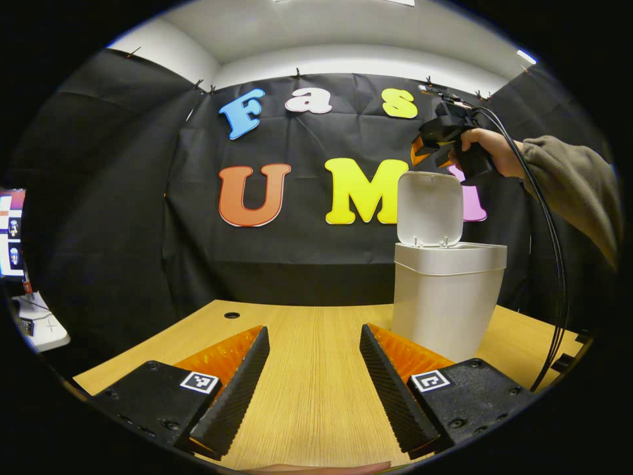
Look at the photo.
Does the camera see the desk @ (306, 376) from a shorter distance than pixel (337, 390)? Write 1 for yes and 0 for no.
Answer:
0
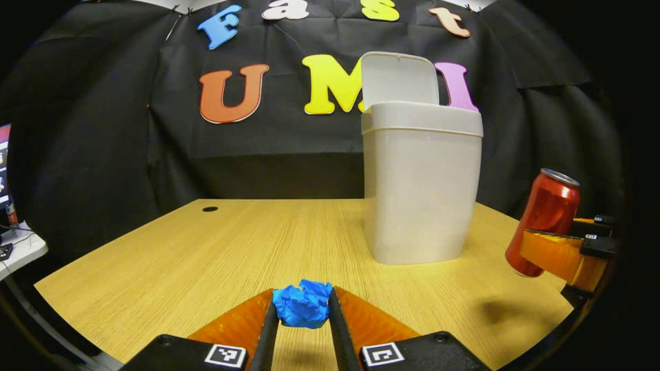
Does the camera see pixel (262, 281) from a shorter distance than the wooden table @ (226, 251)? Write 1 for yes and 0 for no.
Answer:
1
